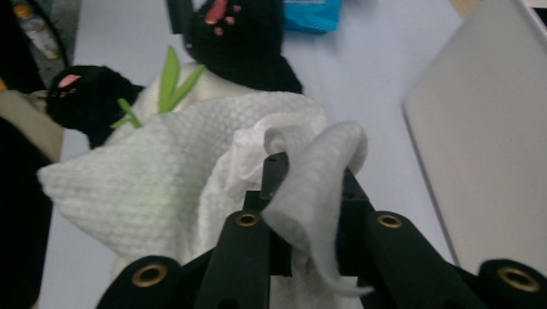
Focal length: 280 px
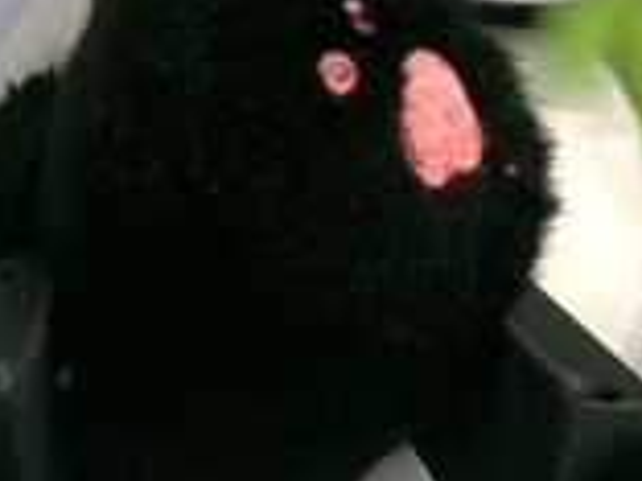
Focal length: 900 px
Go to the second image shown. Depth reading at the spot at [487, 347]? Approx. 0.090 meters
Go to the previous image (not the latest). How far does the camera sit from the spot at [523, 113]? Approx. 0.177 meters
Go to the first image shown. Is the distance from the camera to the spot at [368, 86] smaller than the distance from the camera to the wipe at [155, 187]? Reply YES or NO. NO
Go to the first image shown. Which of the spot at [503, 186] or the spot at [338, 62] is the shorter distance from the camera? The spot at [503, 186]
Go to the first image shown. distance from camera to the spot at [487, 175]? Approx. 0.207 meters
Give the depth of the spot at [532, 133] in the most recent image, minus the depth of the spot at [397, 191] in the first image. -0.177 meters
